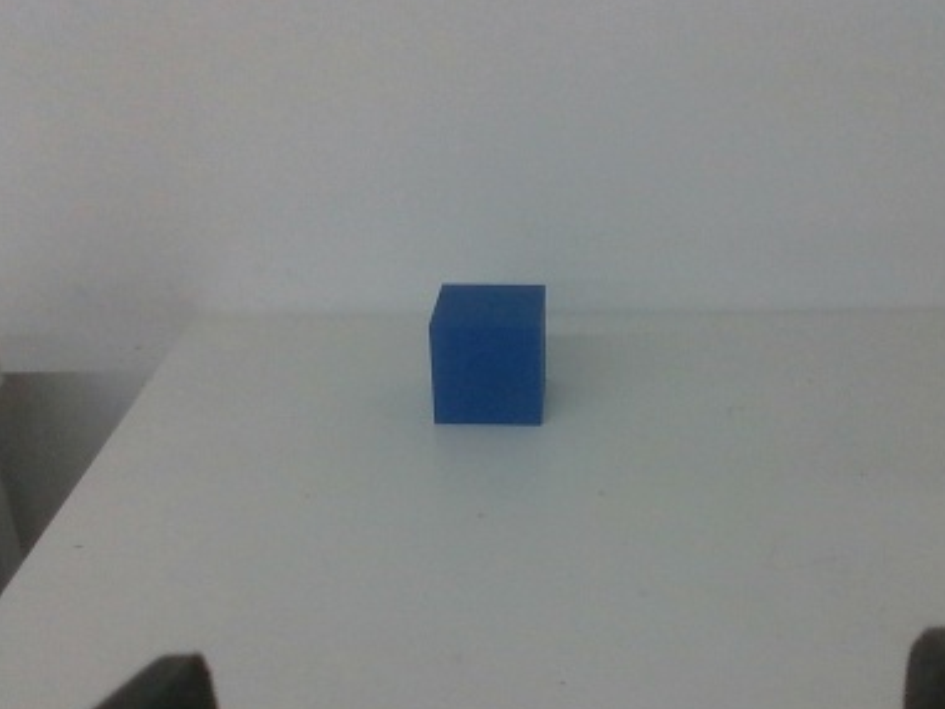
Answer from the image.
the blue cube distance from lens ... 51 cm
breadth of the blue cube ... 5 cm
